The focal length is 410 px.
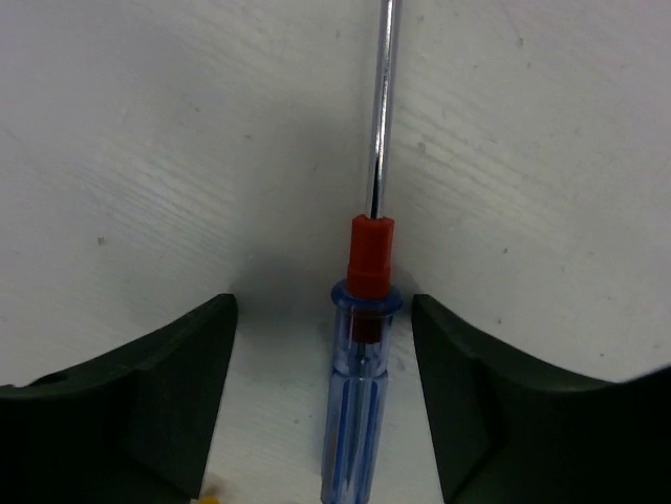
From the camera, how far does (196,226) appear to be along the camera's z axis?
5.13 inches

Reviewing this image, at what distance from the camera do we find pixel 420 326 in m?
0.13

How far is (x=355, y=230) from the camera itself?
0.12 metres

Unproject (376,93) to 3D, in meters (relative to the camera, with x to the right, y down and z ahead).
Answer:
(0.011, -0.047, 0.118)

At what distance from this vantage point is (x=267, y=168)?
0.12m

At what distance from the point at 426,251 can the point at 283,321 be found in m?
0.05

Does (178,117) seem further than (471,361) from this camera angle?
Yes

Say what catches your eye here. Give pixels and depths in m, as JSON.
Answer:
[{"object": "blue-handled screwdriver", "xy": [355, 404], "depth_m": 0.133}]

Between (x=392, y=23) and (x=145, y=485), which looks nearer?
(x=145, y=485)

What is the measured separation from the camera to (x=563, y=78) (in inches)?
4.60

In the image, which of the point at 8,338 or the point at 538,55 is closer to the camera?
the point at 538,55

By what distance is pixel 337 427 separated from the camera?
137mm

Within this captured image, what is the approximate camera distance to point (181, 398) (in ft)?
0.32

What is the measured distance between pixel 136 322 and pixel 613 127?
0.17 meters

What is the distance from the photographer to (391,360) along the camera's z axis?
0.15 metres

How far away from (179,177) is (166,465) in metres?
0.08

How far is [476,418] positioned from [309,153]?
0.08 metres

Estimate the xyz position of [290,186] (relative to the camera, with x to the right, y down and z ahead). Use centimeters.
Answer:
(-1.5, -2.2, 12.6)
